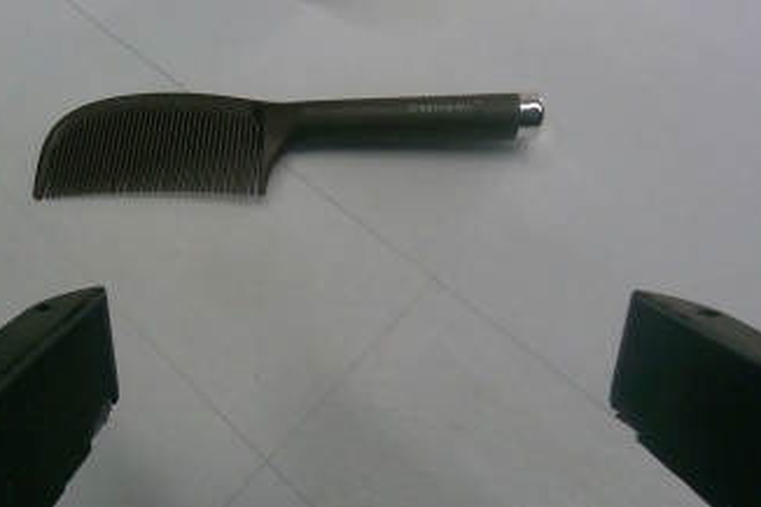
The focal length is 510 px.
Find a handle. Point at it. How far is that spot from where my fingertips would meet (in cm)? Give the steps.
Where the fingertips would meet: at (354, 309), depth ~ 11.2 cm
Handle: at (461, 120), depth ~ 20.6 cm
Forward = object depth - fingertip depth = 20.6 - 11.2 = 9.4 cm
Right of the fingertips ~ 5.1 cm
Down from the fingertips ~ -7.1 cm
Total distance = sqrt(forward**2 + right**2 + down**2) = sqrt(9.4**2 + 5.1**2 + (-7.1)**2) = 12.8 cm
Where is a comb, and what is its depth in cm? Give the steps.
Location: (148, 143)
Edges: (42, 148), (513, 138)
Size in the image = sqrt((513 - 42)**2 + (148 - 138)**2) = 471 px
Physical size ~ 20.8 cm
Distance from the camera = focal length * physical size / size in the image = 510 * 20.8 / 471 = 22.5 cm
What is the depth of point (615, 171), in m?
0.211
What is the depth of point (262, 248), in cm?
20.8
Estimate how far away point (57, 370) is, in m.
0.074
